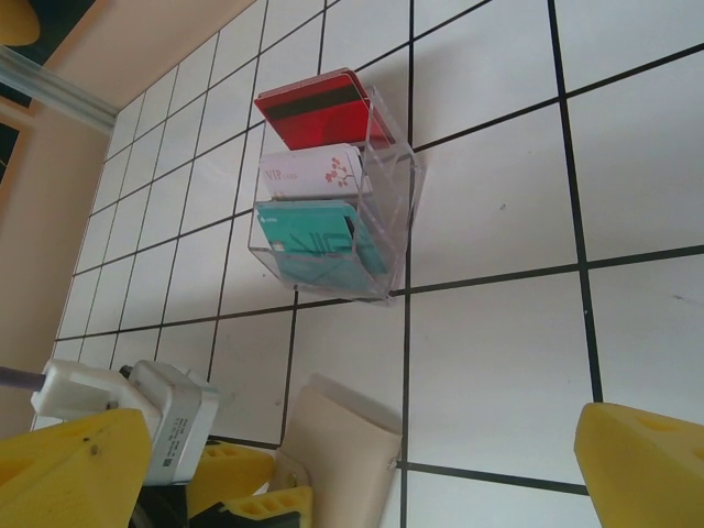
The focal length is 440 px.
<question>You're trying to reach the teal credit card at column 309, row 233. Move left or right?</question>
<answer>left</answer>
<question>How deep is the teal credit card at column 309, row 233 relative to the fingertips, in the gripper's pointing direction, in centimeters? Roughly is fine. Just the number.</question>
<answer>19</answer>
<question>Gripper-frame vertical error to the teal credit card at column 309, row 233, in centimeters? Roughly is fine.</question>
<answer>down by 3</answer>
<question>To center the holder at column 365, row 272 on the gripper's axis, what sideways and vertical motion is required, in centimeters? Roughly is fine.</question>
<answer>right by 1; down by 4</answer>
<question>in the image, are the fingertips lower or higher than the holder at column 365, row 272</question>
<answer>lower</answer>
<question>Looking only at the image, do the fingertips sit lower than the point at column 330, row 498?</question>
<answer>no</answer>
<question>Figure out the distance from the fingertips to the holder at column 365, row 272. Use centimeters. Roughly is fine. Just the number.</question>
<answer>17</answer>
